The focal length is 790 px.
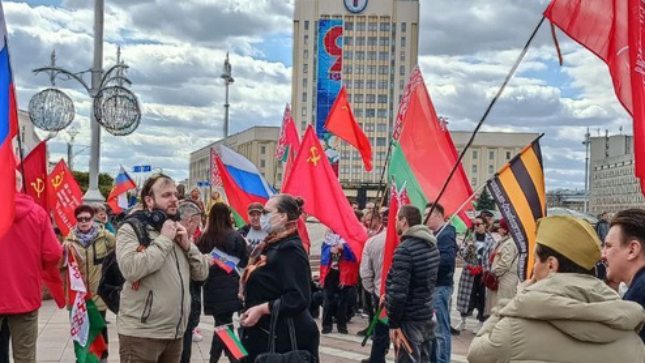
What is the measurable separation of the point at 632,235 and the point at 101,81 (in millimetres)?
13367

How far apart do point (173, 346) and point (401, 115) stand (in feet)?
18.8

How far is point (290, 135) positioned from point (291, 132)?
2.3 inches

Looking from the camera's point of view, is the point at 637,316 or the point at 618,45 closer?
the point at 637,316

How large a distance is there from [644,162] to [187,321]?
3.26 m

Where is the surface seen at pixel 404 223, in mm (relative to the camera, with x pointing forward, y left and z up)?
(7315, -754, -394)

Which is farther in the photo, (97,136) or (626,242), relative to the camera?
(97,136)

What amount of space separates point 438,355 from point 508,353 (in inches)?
233

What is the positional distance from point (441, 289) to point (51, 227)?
13.8ft

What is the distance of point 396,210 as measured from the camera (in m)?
8.37

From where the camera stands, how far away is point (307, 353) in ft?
16.0

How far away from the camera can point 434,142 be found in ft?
32.0

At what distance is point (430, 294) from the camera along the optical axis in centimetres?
693

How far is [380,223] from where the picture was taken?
468 inches

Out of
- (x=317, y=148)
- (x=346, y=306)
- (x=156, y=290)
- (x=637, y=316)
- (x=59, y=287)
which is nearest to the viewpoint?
(x=637, y=316)

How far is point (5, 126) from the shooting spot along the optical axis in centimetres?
557

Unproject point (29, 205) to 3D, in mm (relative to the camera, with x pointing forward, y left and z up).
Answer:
(6602, 2442, -203)

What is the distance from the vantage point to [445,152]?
9.72m

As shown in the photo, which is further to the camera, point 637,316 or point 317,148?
point 317,148

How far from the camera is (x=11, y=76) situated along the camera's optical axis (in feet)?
19.0

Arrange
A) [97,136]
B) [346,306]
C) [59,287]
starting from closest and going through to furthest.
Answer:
1. [59,287]
2. [346,306]
3. [97,136]

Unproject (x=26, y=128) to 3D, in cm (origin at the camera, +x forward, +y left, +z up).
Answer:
(7288, 2711, 482)

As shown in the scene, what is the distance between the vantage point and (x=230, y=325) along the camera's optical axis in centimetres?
643
